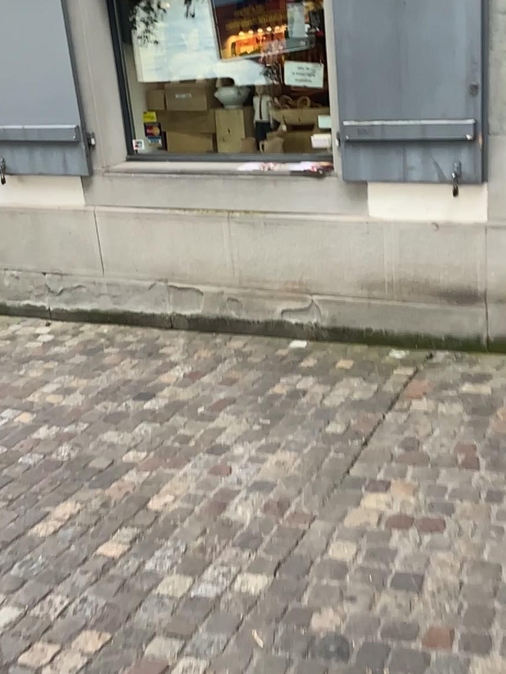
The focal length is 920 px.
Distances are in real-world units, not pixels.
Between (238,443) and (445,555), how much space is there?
107cm

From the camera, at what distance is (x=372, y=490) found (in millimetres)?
3043

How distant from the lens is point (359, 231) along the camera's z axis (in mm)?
4231

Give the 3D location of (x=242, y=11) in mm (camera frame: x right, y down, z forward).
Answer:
(-50, -1616, 4480)

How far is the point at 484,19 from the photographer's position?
11.8 ft

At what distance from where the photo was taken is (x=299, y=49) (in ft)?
14.4

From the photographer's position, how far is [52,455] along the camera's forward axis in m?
3.57

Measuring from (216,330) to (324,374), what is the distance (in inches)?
32.6

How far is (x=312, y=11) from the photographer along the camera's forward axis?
4209mm

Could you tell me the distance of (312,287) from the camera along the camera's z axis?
4445mm

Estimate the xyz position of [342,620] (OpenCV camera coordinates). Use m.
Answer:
(0.23, 0.73, 2.42)

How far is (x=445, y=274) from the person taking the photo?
4.12 meters

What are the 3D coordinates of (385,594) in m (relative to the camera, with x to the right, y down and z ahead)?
(0.36, 0.69, 2.50)

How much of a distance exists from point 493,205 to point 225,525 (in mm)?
1878

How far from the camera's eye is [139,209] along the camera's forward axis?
15.7 ft

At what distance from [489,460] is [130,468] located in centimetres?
128
